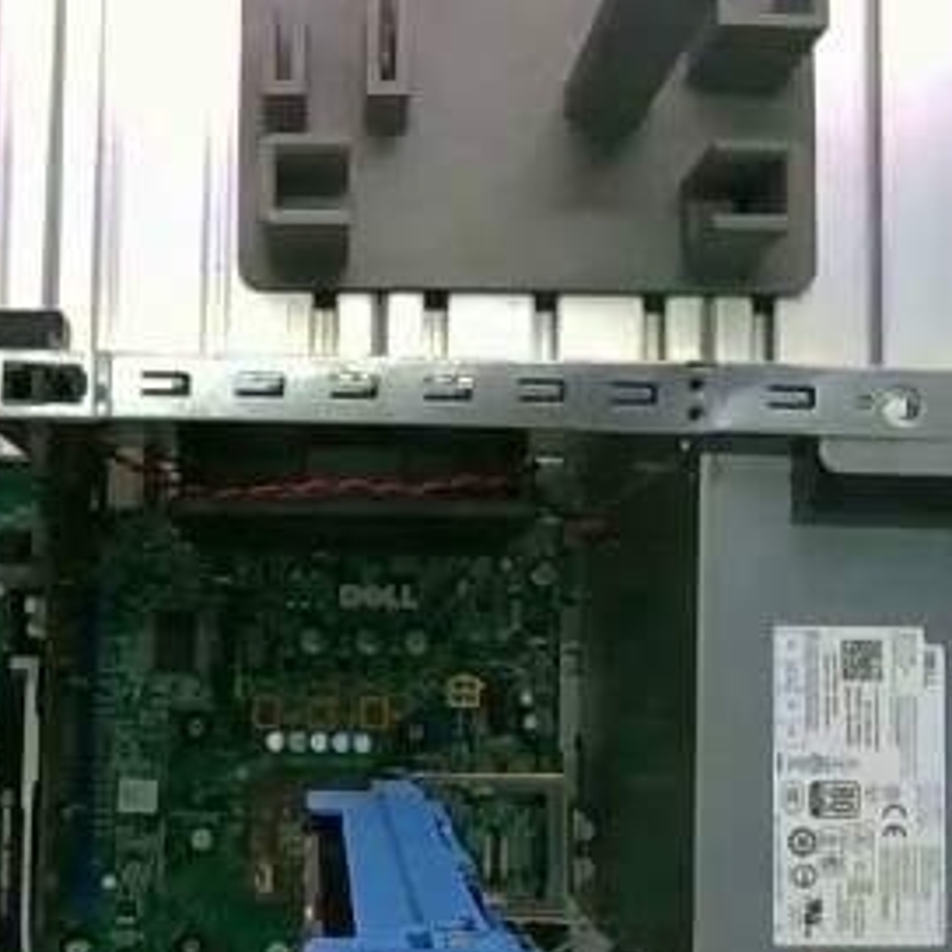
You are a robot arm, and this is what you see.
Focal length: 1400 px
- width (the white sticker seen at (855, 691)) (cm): 4.1
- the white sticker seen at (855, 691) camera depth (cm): 33.9
